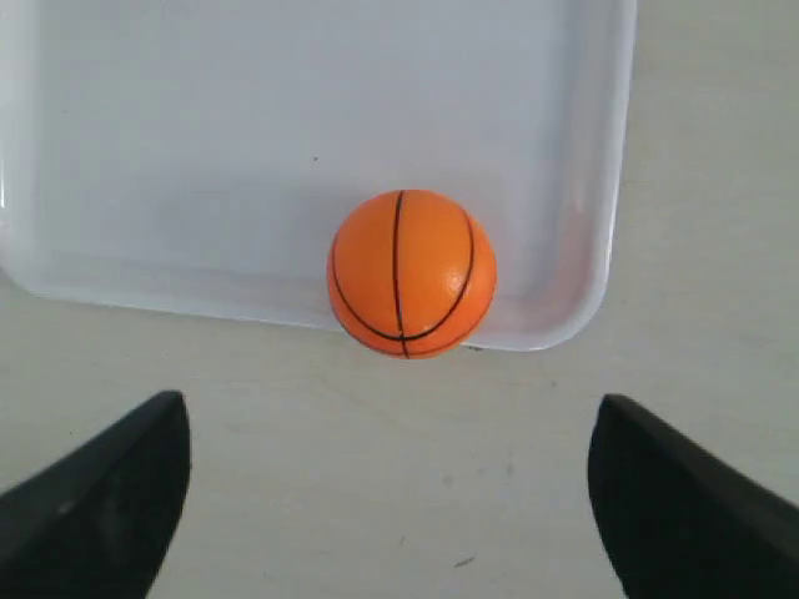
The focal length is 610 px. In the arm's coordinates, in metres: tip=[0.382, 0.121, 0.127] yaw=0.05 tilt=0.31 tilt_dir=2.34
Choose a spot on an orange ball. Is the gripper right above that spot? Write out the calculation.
Orange ball: pixel (412, 265)
Spot straight below the gripper: (443, 343)
Gap right in the picture ≈ -0.011 m
Gap up in the picture ≈ 0.027 m
Picture right, in the arm's axes = (cos(yaw), sin(yaw)) = (cos(0.05), sin(0.05)) = (0.999, 0.050)
Picture up, in the arm's axes = (-sin(yaw), cos(yaw)) = (-0.050, 0.999)
Move = gap right × picture right + gap up × picture up = -0.011 × (0.999, 0.050) + 0.027 × (-0.050, 0.999) = (-0.012, 0.026) m
Target = tip + move = (0.382, 0.121) + (-0.012, 0.026) = (0.370, 0.147) m
Distance to move = √((-0.012)² + 0.026²) = 0.029 m
Lined up (within 0.02 m)? 0.029 ≥ 0.02, so no
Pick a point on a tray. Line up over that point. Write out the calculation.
Tray: pixel (192, 142)
Spot straight below the gripper: (443, 343)
Gap right in the picture ≈ -0.117 m
Gap up in the picture ≈ 0.068 m
Picture right, in the arm's axes = (cos(yaw), sin(yaw)) = (cos(0.05), sin(0.05)) = (0.999, 0.050)
Picture up, in the arm's axes = (-sin(yaw), cos(yaw)) = (-0.050, 0.999)
Move = gap right × picture right + gap up × picture up = -0.117 × (0.999, 0.050) + 0.068 × (-0.050, 0.999) = (-0.120, 0.062) m
Target = tip + move = (0.382, 0.121) + (-0.120, 0.062) = (0.262, 0.183) m
Distance to move = √((-0.120)² + 0.062²) = 0.135 m
Lined up before the move (within 0.02 m)? 0.135 ≥ 0.02, so no
